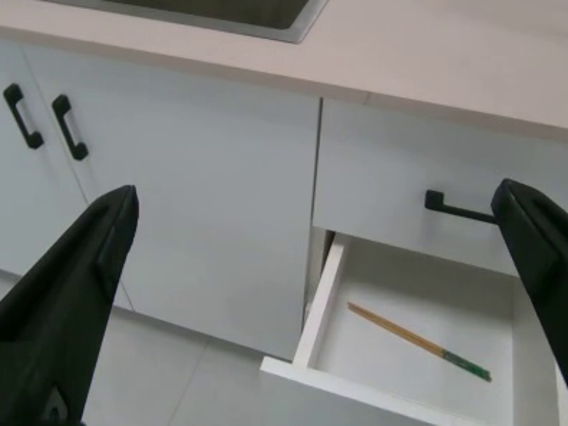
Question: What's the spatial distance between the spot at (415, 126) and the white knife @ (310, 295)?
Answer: There isn't a white knife in this view.

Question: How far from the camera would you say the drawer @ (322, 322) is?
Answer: 0.612 m.

